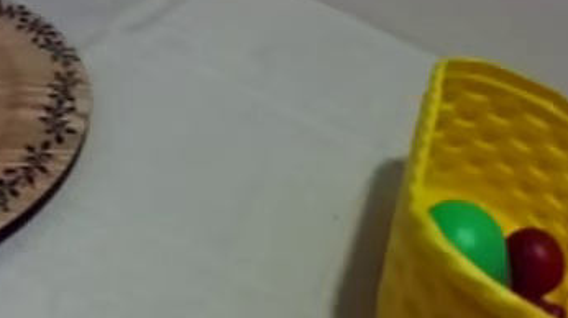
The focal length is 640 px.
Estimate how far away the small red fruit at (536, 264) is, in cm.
39.5
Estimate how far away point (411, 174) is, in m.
0.293
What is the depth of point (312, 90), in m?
0.488
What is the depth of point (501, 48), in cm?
59.2
